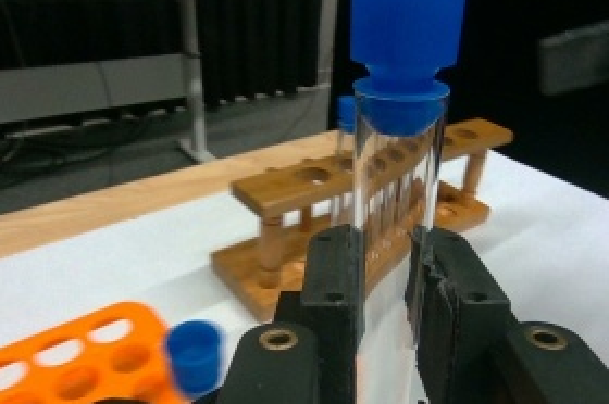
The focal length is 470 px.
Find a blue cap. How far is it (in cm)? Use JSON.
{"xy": [194, 339], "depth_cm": 13.1}
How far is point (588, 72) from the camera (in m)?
0.22
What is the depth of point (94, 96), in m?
1.56
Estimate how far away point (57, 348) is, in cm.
26.9
